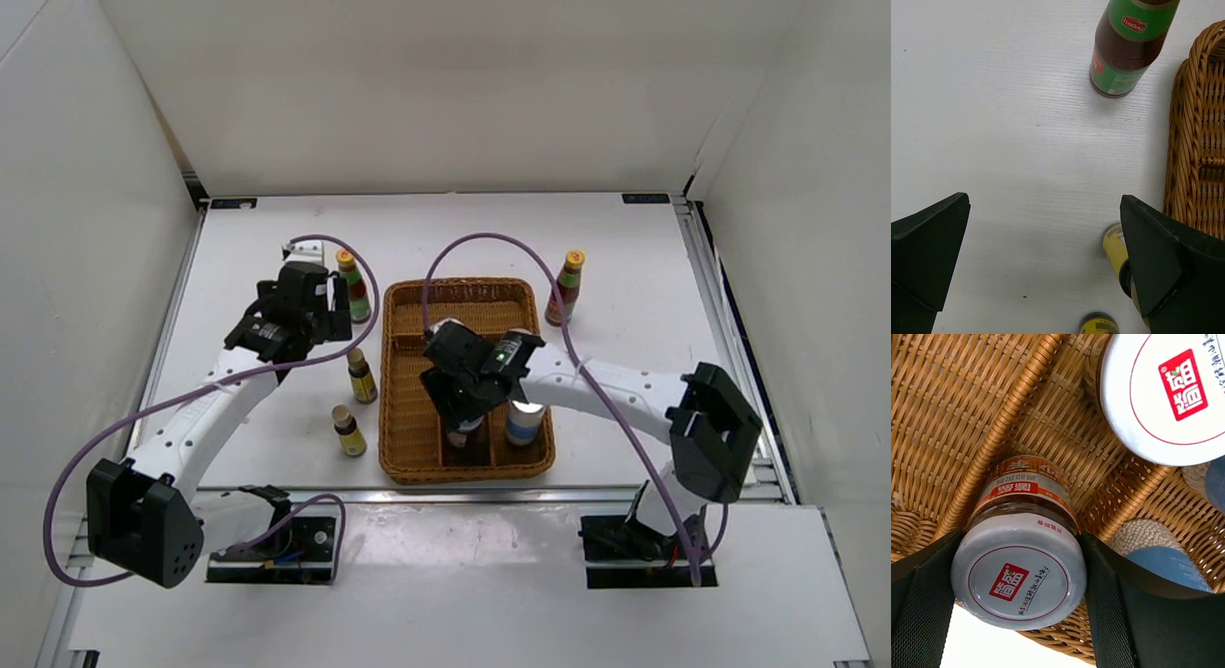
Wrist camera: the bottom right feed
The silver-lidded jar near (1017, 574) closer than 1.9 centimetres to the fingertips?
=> No
